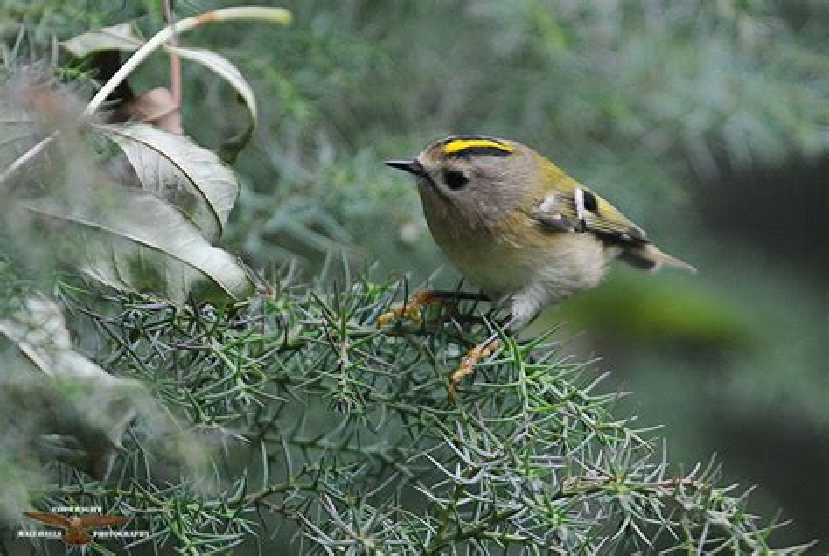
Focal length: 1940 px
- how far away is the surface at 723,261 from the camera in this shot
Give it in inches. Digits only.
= 28.8
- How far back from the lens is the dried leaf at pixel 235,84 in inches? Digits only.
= 17.6
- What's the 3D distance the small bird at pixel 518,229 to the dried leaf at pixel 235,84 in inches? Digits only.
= 5.4
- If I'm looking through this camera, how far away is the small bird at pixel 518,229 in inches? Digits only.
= 22.1
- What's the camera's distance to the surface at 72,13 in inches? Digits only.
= 18.6
